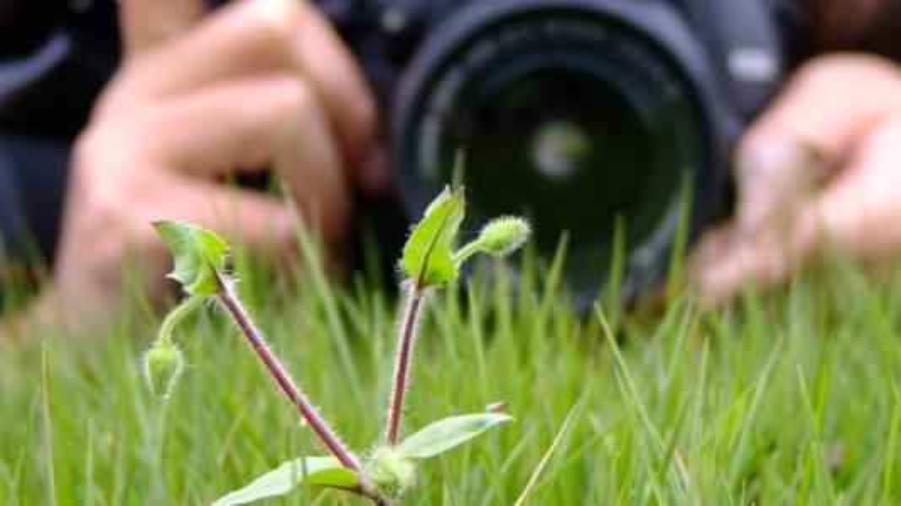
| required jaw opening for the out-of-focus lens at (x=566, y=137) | 62 millimetres |
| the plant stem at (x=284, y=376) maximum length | 27 millimetres |
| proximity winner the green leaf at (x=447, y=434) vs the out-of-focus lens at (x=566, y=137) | the green leaf |
